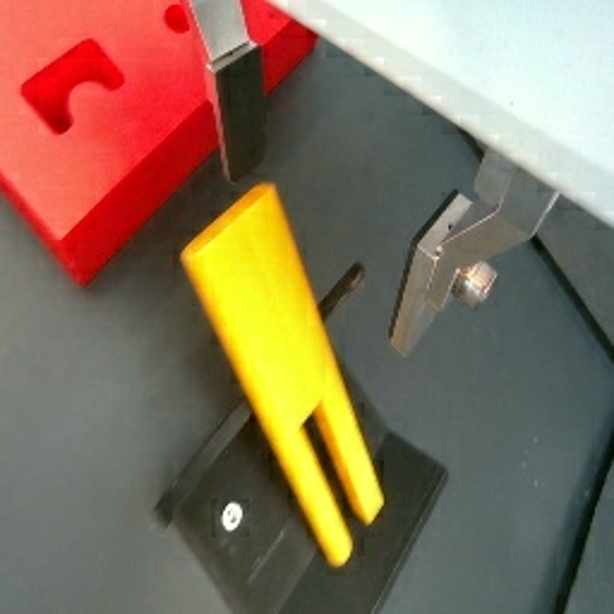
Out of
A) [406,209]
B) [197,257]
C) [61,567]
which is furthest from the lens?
[406,209]

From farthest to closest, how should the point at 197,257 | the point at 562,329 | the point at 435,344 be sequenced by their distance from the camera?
the point at 562,329 > the point at 435,344 > the point at 197,257

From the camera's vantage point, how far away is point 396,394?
0.258 m

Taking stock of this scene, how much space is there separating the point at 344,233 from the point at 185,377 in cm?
13.4

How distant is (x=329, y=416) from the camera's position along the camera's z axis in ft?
0.582

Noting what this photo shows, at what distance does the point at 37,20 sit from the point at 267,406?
18.4 cm

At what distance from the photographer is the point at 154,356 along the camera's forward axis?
214 mm

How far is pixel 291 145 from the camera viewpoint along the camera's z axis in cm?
27.7

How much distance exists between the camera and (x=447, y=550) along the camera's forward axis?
0.243 metres

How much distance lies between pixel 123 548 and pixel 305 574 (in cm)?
9.6

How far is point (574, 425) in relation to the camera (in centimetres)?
30.2

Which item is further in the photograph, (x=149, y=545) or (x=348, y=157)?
(x=348, y=157)

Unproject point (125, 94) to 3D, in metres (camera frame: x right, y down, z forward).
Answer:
(-0.090, -0.082, 0.191)

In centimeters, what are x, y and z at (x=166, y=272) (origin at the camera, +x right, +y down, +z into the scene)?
(-8.1, -1.6, 22.7)

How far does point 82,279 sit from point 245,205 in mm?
120

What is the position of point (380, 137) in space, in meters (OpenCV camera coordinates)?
(0.066, -0.104, 0.307)

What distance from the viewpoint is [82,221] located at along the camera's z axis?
17.2 centimetres

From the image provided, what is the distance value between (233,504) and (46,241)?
0.471ft

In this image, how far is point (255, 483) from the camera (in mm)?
208

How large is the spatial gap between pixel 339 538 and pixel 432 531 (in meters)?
0.085

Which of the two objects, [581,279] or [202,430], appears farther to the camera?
[581,279]

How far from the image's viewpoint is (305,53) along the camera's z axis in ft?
0.979

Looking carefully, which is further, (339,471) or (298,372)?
(339,471)
